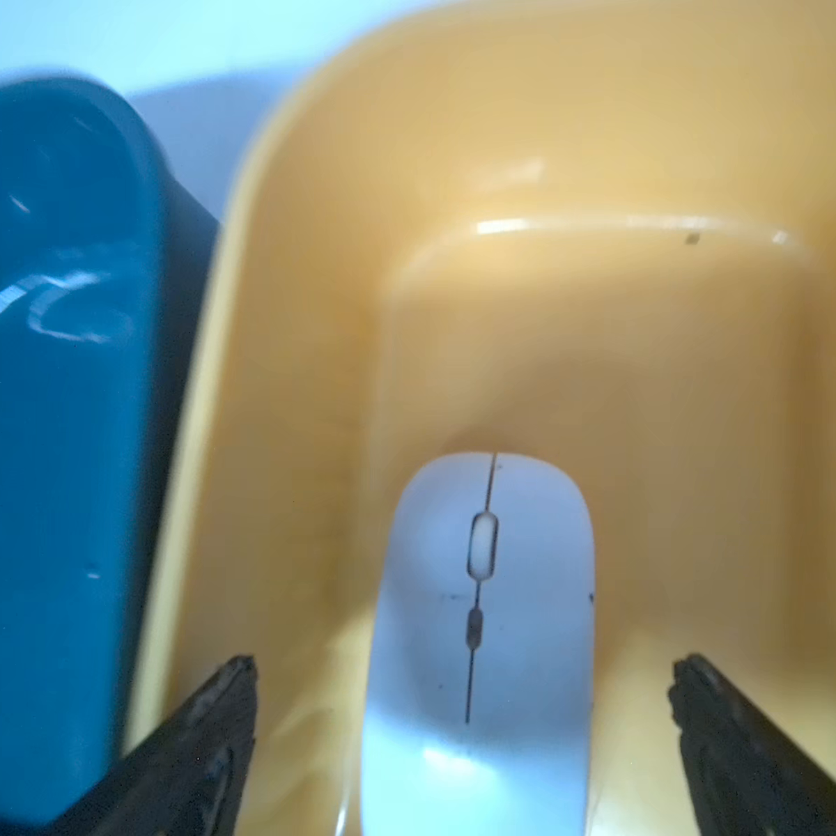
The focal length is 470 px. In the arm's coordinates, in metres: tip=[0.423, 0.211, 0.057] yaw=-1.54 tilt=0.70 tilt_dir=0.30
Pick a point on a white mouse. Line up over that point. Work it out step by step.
White mouse: pixel (477, 712)
Where the gripper would land: (484, 655)
Gap right in the image ≈ -0.001 m
Gap up in the image ≈ -0.011 m
Image right, in the arm's axes = (cos(yaw), sin(yaw)) = (cos(-1.54), sin(-1.54)) = (0.031, -1.000)
Image up, in the arm's axes = (-sin(yaw), cos(yaw)) = (1.000, 0.031)
Move = gap right × image right + gap up × image up = -0.001 × (0.031, -1.000) + (-0.011) × (1.000, 0.031) = (-0.011, 0.001) m
New position = tip + move = (0.423, 0.211) + (-0.011, 0.001) = (0.412, 0.212) m
Length of the move = √((-0.011)² + 0.001²) = 0.011 m
Lined up already (within 0.02 m)? 0.011 < 0.02, so yes
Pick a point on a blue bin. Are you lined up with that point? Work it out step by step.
Blue bin: pixel (8, 242)
Where the gripper would land: (484, 655)
Gap right in the image ≈ -0.175 m
Gap up in the image ≈ 0.120 m
Image right, in the arm's axes = (cos(yaw), sin(yaw)) = (cos(-1.54), sin(-1.54)) = (0.031, -1.000)
Image up, in the arm's axes = (-sin(yaw), cos(yaw)) = (1.000, 0.031)
Move = gap right × image right + gap up × image up = -0.175 × (0.031, -1.000) + 0.120 × (1.000, 0.031) = (0.115, 0.179) m
New position = tip + move = (0.423, 0.211) + (0.115, 0.179) = (0.538, 0.390) m
Length of the move = √(0.115² + 0.179²) = 0.213 m
Lined up (within 0.02 m)? 0.213 ≥ 0.02, so no
